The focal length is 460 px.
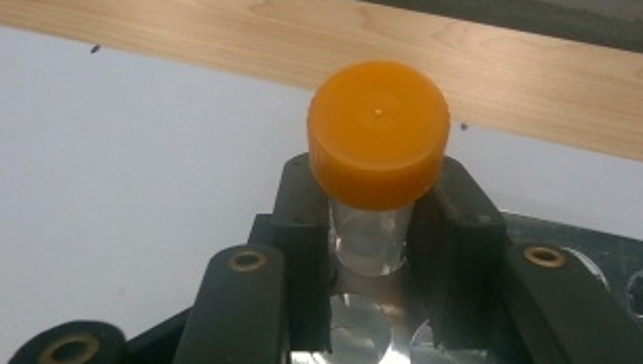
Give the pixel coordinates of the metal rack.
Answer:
(618, 267)

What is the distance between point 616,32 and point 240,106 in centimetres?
141.5

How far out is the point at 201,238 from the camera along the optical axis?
0.195m

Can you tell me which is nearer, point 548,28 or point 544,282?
point 544,282

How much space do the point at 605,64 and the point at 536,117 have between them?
67 mm

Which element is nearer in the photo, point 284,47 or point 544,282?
point 544,282

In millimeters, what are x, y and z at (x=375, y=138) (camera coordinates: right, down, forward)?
(7, -5, 56)

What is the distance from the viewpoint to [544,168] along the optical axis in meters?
0.210

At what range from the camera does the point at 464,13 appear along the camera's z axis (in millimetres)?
1312

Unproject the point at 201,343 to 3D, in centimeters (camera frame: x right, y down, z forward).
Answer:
(-1.5, 2.0, 5.6)

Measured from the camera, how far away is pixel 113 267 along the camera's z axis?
18.9cm

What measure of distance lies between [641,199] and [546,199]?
44 mm

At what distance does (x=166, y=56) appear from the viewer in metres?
0.282

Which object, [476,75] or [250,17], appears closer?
[476,75]

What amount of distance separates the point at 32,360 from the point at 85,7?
31.0cm

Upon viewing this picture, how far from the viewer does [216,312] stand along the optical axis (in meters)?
0.062

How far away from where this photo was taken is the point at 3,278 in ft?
0.616

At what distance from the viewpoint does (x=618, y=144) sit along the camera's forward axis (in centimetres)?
24.0
